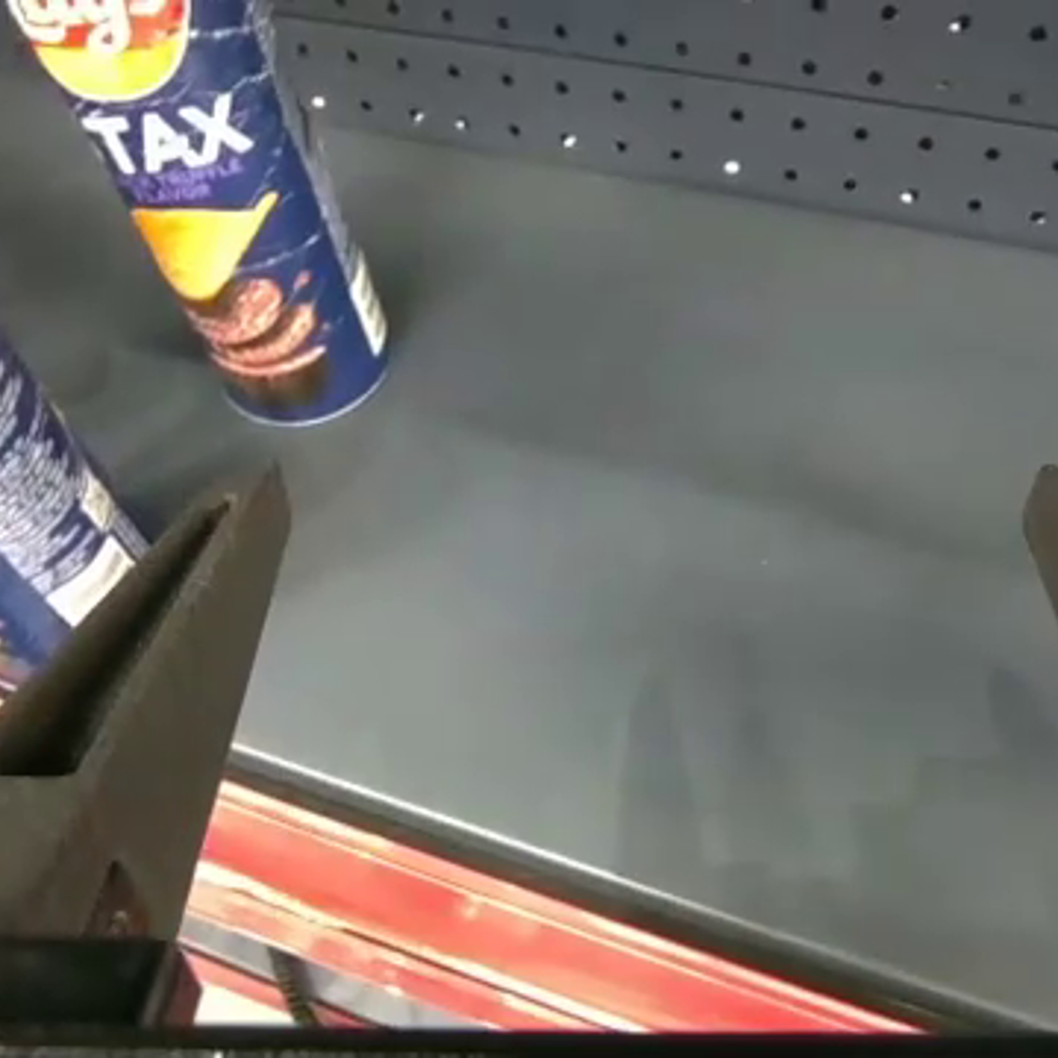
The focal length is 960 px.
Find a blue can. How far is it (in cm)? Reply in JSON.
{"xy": [186, 145], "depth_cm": 24.9}
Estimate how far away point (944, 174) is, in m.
0.38
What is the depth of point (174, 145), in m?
0.25
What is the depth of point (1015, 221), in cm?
38.8
